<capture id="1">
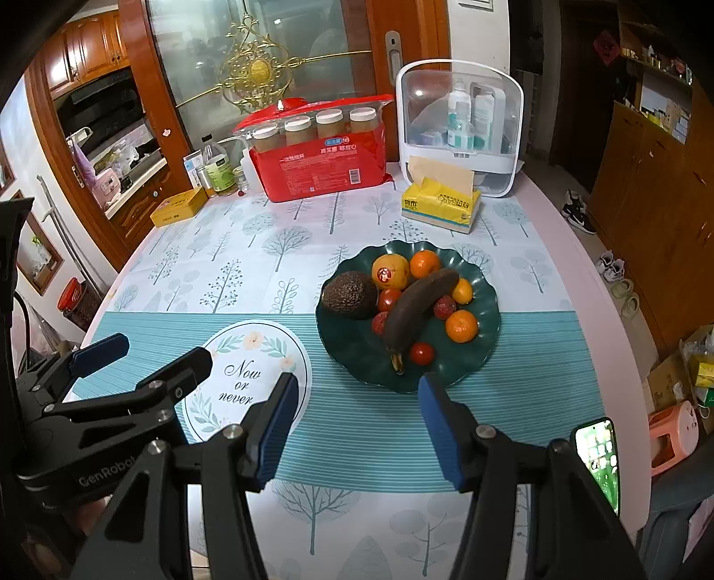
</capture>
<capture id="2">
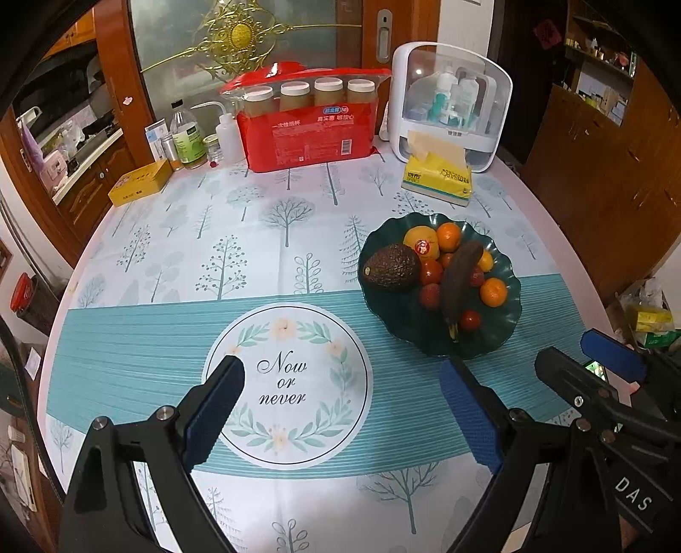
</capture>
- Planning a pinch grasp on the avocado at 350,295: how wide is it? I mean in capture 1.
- I'd estimate 69 millimetres.
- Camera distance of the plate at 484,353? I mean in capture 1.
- Roughly 286 millimetres from the viewpoint.
